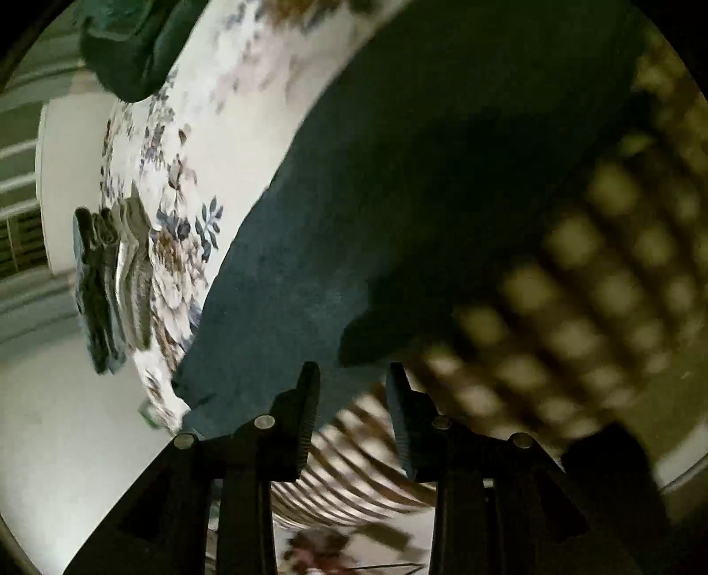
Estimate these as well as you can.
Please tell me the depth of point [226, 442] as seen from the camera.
2.7 in
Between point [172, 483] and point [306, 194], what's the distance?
6.6 in
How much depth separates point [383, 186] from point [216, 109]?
3.1 in
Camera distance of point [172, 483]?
1.9 in
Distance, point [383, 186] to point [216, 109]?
9.2 in
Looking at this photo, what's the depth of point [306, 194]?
6.5 in
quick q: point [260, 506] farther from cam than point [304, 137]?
no
